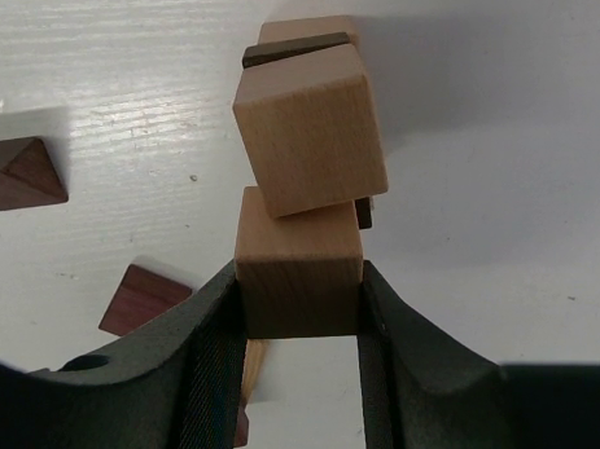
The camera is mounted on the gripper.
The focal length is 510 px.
- L/R offset to the dark block @ [4, 175] from the tips, in centimetres?
- 9.9 centimeters to the left
- What is the distance that the fingertips are from the tan cube @ [297, 262], in centimetres?
- 3.2 centimeters
- How far does the hand have to reach forward to get level with the dark block @ [4, 175], in centimetres?
- 2.9 centimeters
